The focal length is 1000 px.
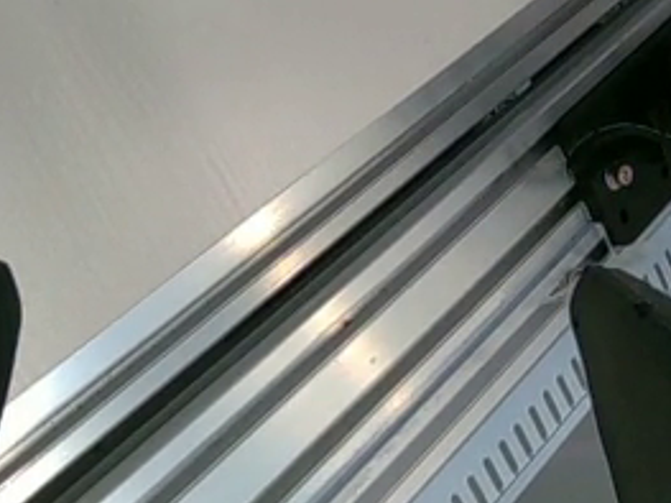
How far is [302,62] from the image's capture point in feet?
1.221

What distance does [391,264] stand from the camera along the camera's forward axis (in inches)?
15.72

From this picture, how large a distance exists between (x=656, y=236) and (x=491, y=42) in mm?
139

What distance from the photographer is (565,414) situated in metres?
0.457

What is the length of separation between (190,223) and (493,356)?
0.155 metres

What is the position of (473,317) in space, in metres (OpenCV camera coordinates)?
(0.058, 0.027, 0.424)

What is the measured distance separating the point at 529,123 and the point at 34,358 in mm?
243

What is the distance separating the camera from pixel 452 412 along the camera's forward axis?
1.365 ft

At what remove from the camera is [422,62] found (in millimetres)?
409

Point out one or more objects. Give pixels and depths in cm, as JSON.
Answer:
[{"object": "aluminium rail", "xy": [361, 312], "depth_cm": 39.0}]

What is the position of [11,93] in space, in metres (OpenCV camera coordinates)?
(-0.101, -0.049, 0.305)

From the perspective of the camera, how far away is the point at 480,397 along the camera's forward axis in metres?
0.426

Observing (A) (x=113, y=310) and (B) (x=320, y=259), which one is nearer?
(A) (x=113, y=310)

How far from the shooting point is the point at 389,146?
400 millimetres

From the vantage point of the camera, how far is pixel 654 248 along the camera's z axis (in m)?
0.497

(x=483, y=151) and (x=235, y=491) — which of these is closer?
(x=235, y=491)

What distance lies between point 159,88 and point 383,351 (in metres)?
0.137

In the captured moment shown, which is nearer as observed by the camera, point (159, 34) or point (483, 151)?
point (159, 34)
